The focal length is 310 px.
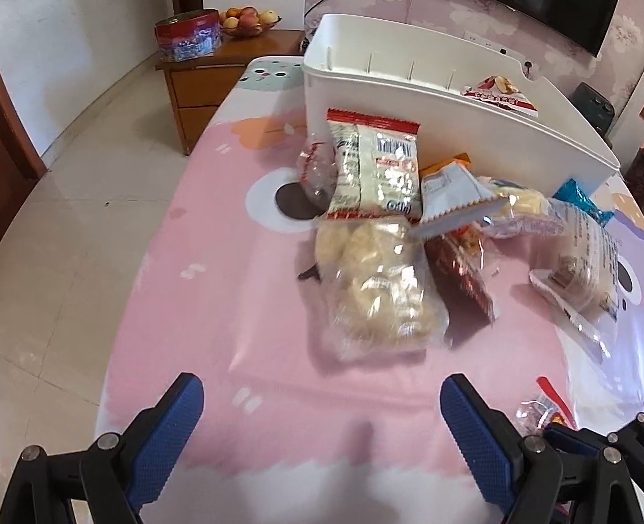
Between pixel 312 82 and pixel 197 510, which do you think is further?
pixel 312 82

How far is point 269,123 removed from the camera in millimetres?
294

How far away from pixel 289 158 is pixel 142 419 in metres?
0.24

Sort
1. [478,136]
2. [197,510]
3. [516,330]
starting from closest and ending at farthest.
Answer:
[197,510] < [516,330] < [478,136]

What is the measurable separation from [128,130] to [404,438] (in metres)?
1.94

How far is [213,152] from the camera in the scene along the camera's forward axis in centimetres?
26.5

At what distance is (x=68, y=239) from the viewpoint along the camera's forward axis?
1.00 m

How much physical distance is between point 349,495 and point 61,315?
1185 millimetres

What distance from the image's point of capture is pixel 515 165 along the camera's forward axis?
0.22 metres

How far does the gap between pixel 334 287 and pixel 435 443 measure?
0.11 metres

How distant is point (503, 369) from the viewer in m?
0.17

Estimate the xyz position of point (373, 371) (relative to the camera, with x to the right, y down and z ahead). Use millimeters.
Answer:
(29, 61, 166)

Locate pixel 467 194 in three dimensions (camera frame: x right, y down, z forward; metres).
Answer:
(0.077, -0.037, 0.151)

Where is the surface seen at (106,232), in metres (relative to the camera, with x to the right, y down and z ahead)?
(-0.852, -0.137, 1.030)

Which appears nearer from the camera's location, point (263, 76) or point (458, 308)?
point (458, 308)

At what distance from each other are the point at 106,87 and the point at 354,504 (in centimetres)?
265.0

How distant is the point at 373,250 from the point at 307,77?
0.13 meters

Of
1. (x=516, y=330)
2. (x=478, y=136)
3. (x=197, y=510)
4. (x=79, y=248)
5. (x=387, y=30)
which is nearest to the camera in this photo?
(x=197, y=510)

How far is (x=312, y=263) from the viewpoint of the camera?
0.20 m

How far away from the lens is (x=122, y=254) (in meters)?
0.98

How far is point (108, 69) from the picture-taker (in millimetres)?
1584

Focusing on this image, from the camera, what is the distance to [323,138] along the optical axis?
0.24 meters

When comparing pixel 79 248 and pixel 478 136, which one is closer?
pixel 478 136
